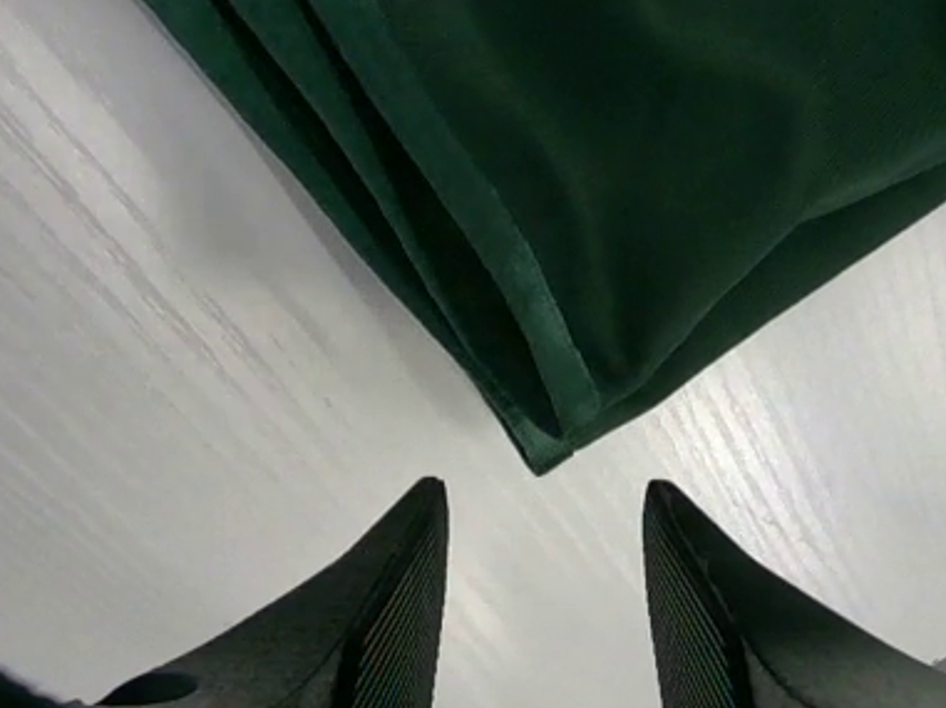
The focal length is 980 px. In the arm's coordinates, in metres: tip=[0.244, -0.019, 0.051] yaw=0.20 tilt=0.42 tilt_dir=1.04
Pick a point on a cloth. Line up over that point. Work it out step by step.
Cloth: pixel (614, 55)
Going straight down, the gripper lands at: (497, 404)
Gap right in the image ≈ 0.023 m
Gap up in the image ≈ 0.057 m
Image right, in the arm's axes = (cos(yaw), sin(yaw)) = (cos(0.20), sin(0.20)) = (0.980, 0.199)
Image up, in the arm's axes = (-sin(yaw), cos(yaw)) = (-0.199, 0.980)
Move = gap right × image right + gap up × image up = 0.023 × (0.980, 0.199) + 0.057 × (-0.199, 0.980) = (0.011, 0.060) m
Goal = tip + move = (0.244, -0.019) + (0.011, 0.060) = (0.255, 0.041) m
Length of the move = √(0.011² + 0.060²) = 0.061 m
Lined up to begin with (within 0.02 m)? 0.061 ≥ 0.02, so no
